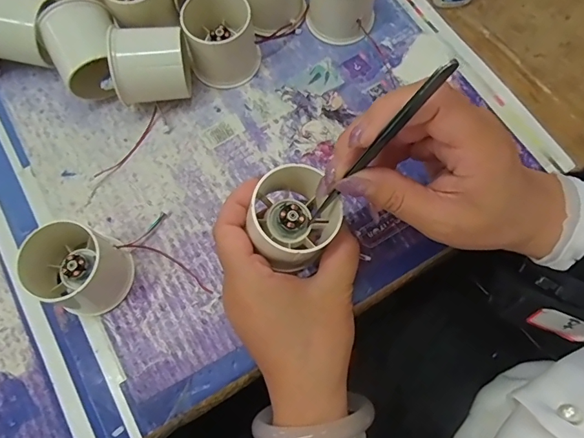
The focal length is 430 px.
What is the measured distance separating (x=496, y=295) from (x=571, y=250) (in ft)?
0.173

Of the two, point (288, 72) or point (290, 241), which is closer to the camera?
point (290, 241)

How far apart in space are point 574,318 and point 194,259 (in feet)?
0.815

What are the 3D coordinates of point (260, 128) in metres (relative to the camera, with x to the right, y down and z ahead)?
(-0.025, -0.071, 0.338)

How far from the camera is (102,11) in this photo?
12.73 inches

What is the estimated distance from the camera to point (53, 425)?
0.278 meters

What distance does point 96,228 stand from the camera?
1.041 feet

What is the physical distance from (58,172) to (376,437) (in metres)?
0.297

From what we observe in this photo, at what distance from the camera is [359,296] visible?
0.299 metres

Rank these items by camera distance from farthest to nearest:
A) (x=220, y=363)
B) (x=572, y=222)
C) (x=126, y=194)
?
(x=126, y=194) → (x=220, y=363) → (x=572, y=222)

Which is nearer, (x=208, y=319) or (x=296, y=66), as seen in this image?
(x=208, y=319)

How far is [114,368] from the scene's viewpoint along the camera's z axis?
28.8cm

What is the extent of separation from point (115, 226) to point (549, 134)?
33.4 centimetres

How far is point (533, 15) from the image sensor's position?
0.365m

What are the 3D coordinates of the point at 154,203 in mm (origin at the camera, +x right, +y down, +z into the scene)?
(-103, -12, 323)

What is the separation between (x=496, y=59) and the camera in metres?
0.351

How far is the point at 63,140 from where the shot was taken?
34.0 centimetres

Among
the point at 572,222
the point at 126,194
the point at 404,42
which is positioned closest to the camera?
the point at 572,222

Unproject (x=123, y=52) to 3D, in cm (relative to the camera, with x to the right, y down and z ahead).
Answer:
(-11.8, -11.7, 30.2)

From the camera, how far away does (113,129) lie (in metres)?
0.343

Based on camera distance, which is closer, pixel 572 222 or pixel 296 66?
pixel 572 222

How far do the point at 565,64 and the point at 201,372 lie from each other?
367mm

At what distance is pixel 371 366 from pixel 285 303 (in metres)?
0.099
